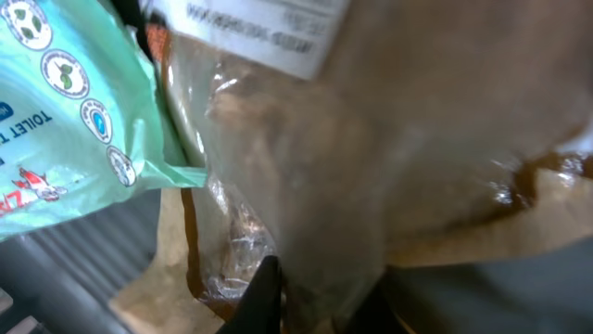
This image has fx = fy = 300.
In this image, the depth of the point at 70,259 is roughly 16.1 cm.
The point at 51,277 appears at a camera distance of 16.7 cm.
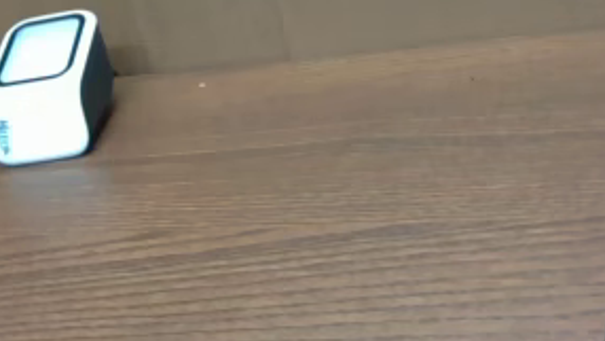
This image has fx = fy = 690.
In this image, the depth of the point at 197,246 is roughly 43.4 cm.
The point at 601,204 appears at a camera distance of 39.9 cm.
